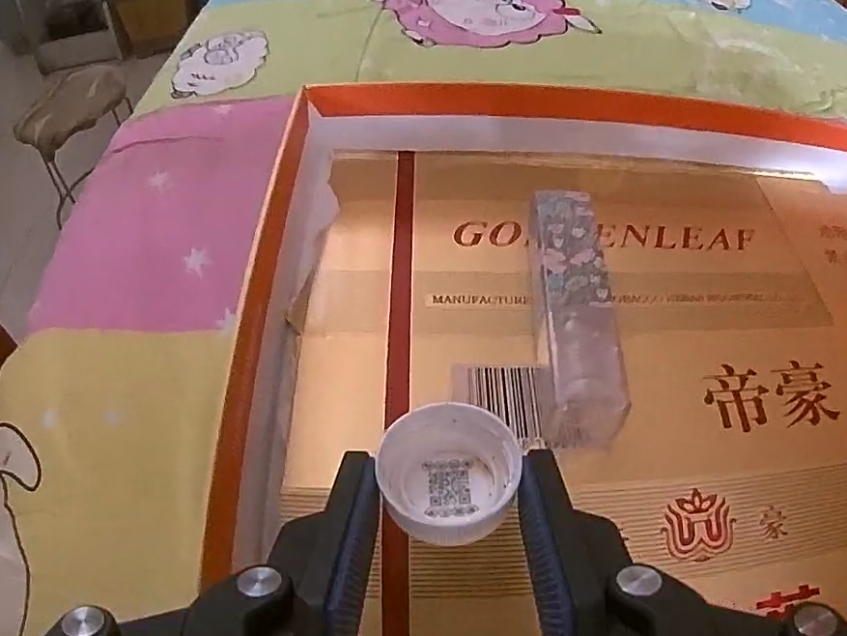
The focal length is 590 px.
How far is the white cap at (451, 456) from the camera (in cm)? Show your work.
Actual span ≈ 3.0 cm
Edge pixels: (424, 540), (469, 404)
Span in pixels = √((469 − 424)² + (540 − 404)²) = 143 px
Distance from the camera = focal length × actual span ÷ span in pixels = 590 × 3.0 ÷ 143 = 12.4 cm
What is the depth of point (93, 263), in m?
0.184
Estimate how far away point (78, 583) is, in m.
0.121
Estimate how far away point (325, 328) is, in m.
0.171
